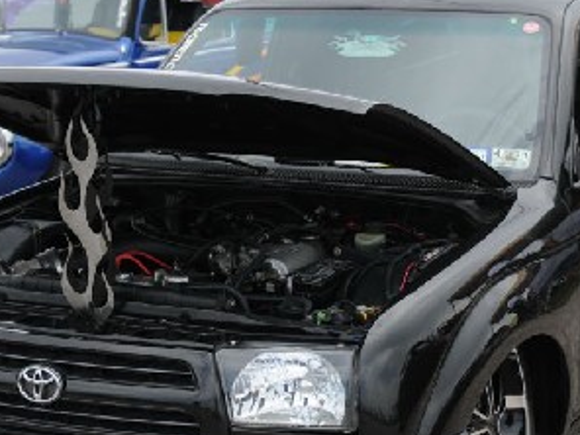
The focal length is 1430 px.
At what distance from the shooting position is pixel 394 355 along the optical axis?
3.23 m

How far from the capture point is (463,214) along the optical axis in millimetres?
4052

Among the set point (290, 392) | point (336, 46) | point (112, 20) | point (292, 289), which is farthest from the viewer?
point (112, 20)

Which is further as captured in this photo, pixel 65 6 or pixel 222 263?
pixel 65 6

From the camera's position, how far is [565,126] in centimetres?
433

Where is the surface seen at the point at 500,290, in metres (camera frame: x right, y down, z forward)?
(0.54, 0.19, 3.63)

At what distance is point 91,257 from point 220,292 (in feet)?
1.11

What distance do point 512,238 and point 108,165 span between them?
1.21 meters

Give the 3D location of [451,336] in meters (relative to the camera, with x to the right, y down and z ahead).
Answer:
(0.38, 0.28, 3.37)

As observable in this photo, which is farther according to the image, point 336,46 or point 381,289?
point 336,46

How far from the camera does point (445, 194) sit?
13.5 feet

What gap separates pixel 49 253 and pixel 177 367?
1078 millimetres

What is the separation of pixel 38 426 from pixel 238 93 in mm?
921

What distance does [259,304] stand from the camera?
3.62m

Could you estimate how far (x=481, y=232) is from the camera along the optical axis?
3.86 meters

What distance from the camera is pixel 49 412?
336cm

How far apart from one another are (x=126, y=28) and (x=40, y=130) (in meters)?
4.80

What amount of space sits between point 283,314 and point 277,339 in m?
0.28

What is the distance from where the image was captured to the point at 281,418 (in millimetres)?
3205

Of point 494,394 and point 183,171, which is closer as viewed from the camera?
point 494,394

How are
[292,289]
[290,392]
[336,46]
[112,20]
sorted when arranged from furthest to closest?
1. [112,20]
2. [336,46]
3. [292,289]
4. [290,392]

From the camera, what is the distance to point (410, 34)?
4626 mm

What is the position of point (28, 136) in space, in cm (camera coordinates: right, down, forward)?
(-74, -23, 407)
